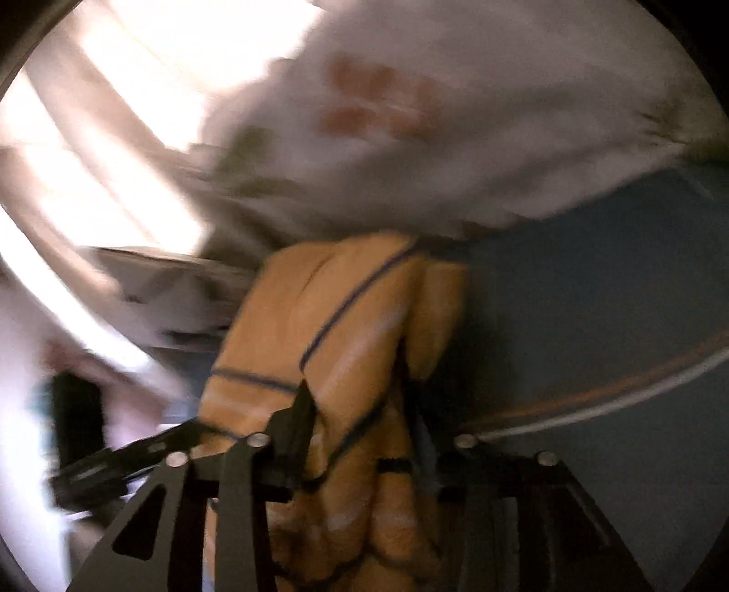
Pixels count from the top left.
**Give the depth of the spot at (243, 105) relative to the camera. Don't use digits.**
Seventeen centimetres

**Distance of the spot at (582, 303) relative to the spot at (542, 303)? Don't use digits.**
Three centimetres

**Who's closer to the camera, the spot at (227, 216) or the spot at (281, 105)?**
The spot at (281, 105)

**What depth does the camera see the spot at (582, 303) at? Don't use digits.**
Thirteen centimetres

